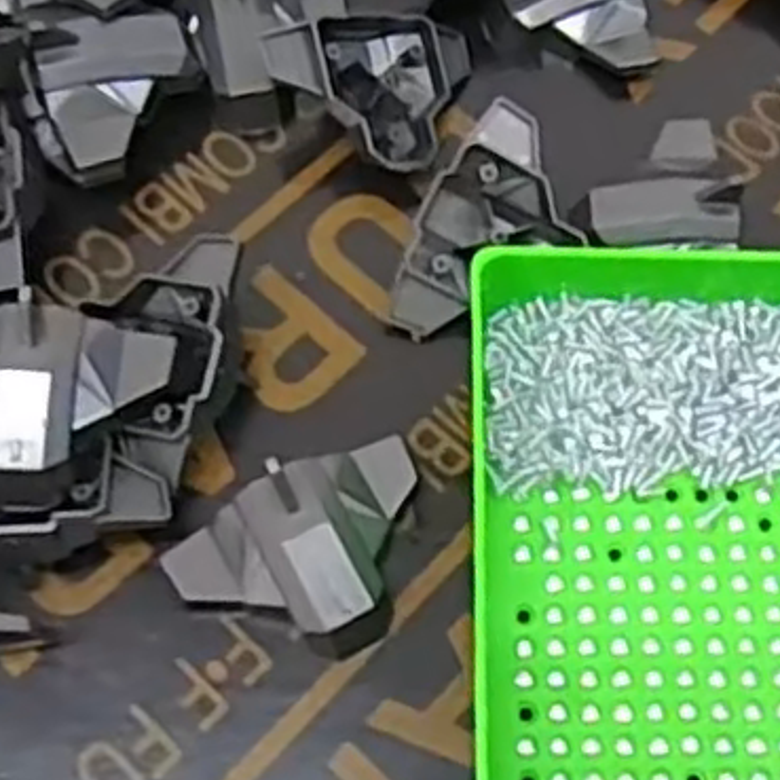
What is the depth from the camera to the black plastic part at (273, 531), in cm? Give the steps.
Edge pixels: (161, 555), (382, 554)
Real span across the line of sight ≈ 5.0 cm
Span in pixels = sqrt((382 - 161)^2 + (555 - 554)^2) = 221 px
Focal length ≈ 1280 px
Depth = focal length * real span / span in pixels = 1280 * 5.0 / 221 = 29.0 cm
